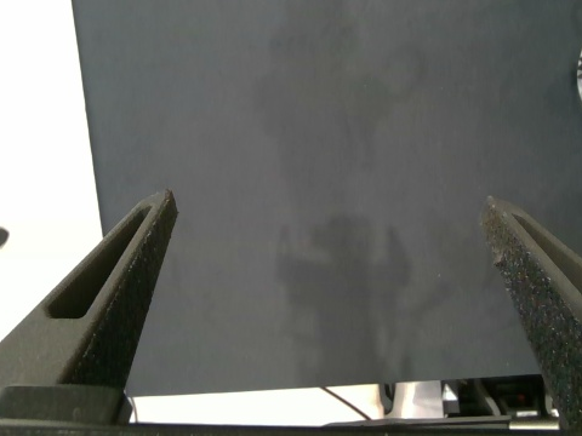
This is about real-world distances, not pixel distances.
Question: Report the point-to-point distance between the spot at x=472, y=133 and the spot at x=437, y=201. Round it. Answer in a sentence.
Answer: The spot at x=437, y=201 lies at a distance from the spot at x=472, y=133 of about 8cm.

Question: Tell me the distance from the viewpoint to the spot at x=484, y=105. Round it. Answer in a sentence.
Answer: The picture puts the spot at x=484, y=105 at a depth of 39cm.

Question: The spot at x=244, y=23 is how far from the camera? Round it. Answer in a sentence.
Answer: Along the camera's viewing axis, the spot at x=244, y=23 is 41cm out.

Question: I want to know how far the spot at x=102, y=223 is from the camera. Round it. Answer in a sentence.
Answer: From where the picture was taken, the spot at x=102, y=223 is about 44cm away.

